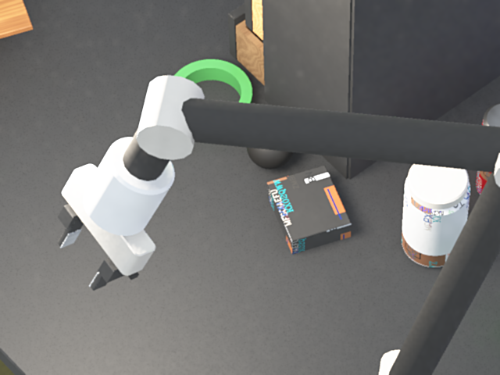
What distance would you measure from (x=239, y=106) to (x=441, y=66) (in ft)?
2.030

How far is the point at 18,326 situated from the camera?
2.423 m

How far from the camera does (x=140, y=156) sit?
1.971 metres

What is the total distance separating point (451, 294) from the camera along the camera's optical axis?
2014mm

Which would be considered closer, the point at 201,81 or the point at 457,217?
the point at 457,217

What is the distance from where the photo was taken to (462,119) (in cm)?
257.2

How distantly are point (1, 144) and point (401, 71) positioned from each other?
0.495 metres

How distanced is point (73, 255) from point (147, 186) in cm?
50.6

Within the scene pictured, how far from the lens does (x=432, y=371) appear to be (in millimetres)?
2151

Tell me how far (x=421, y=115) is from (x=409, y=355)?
1.587 ft

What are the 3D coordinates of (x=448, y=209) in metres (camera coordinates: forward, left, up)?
(2.360, -0.219, -0.024)

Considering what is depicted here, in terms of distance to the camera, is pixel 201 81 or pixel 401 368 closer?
pixel 401 368

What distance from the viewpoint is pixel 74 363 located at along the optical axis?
7.854 ft

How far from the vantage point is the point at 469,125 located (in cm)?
185.4

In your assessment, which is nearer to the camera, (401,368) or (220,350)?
(401,368)

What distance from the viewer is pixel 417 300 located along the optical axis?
7.972ft

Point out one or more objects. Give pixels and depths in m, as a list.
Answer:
- jar (433,212): 2.360 m

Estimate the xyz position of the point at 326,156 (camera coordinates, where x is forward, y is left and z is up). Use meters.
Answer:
(2.538, -0.090, 0.037)
